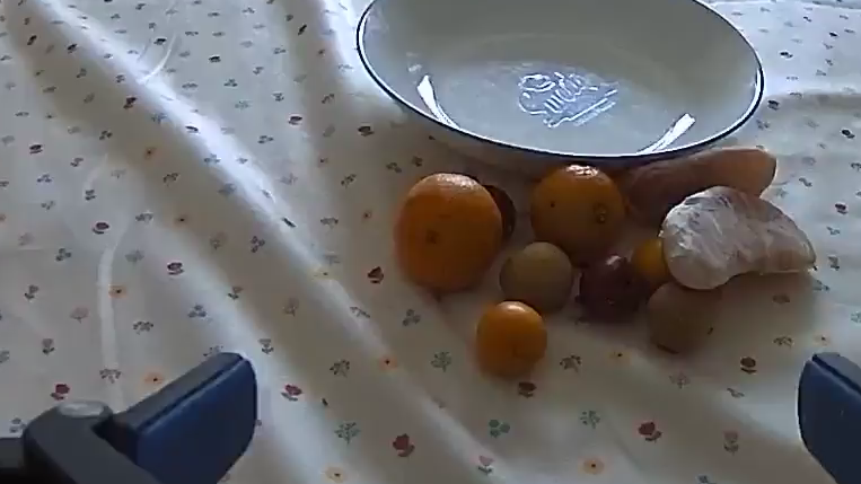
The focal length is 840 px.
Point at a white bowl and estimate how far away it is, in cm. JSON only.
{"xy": [532, 58], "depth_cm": 47.0}
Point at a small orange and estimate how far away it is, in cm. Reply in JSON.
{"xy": [450, 226], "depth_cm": 31.0}
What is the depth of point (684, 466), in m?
0.270
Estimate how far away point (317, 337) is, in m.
0.295
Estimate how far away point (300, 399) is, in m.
0.275
